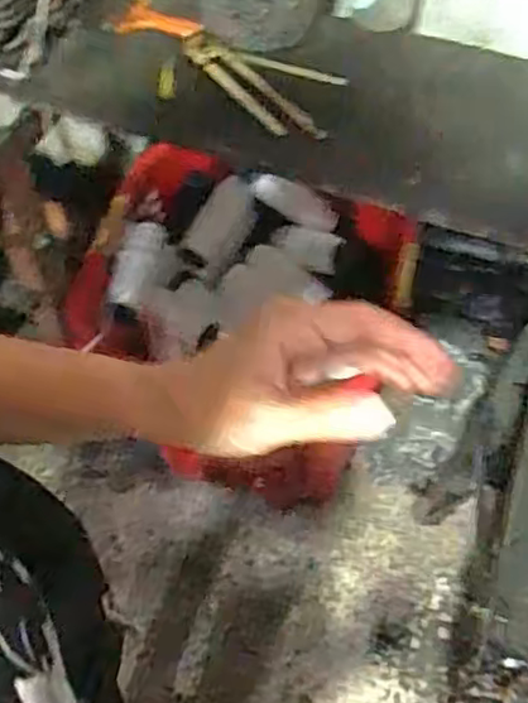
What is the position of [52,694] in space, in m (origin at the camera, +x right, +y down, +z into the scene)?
(-0.076, 0.122, 0.303)

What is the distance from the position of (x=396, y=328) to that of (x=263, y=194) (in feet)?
2.858

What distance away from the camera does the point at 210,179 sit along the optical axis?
1.185 meters

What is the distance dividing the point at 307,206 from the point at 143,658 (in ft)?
2.473

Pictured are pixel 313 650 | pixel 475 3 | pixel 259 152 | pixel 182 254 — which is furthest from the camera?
pixel 313 650

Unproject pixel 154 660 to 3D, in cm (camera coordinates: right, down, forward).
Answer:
(-16.9, 47.9, 130.3)

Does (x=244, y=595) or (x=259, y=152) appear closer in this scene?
(x=259, y=152)

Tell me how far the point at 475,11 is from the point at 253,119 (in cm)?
39.2

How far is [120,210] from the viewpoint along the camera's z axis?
3.589ft

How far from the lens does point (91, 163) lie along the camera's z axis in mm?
1516

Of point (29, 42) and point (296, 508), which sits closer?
point (29, 42)

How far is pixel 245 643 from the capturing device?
130.8 cm

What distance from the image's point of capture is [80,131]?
141.2 centimetres

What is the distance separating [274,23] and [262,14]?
0.018 meters

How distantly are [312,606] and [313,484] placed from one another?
0.197 metres

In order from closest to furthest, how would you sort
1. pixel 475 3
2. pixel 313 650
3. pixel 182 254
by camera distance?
pixel 475 3, pixel 182 254, pixel 313 650

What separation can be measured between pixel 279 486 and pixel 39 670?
111.8 cm

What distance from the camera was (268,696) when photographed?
1.271 meters

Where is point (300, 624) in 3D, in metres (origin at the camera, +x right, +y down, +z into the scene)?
(0.060, 0.433, 1.318)

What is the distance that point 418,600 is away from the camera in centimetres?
132.4

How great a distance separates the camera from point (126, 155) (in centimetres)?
141.6

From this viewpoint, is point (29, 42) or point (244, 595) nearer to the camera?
point (29, 42)

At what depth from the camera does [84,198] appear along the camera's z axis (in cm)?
160.0
